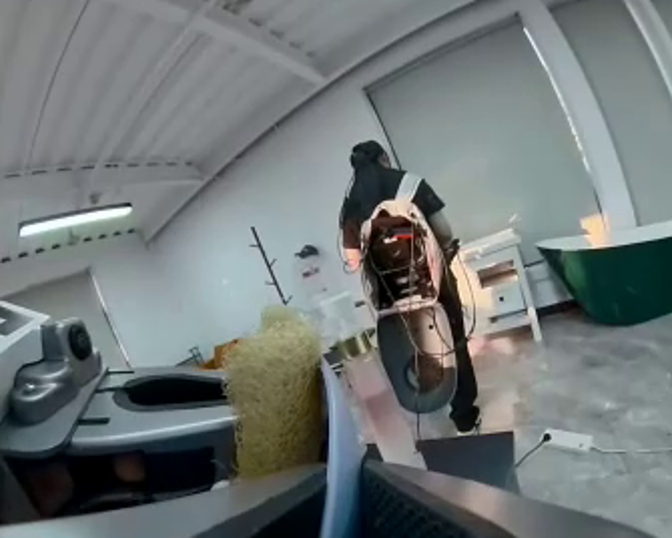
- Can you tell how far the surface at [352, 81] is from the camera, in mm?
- 2850 mm.
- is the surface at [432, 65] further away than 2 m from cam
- Yes.
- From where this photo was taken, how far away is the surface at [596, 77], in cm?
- 187.1 cm.
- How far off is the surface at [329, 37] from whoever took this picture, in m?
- 2.385 m.
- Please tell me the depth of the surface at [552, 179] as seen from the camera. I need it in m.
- 2.223 m.
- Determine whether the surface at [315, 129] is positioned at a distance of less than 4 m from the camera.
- Yes.
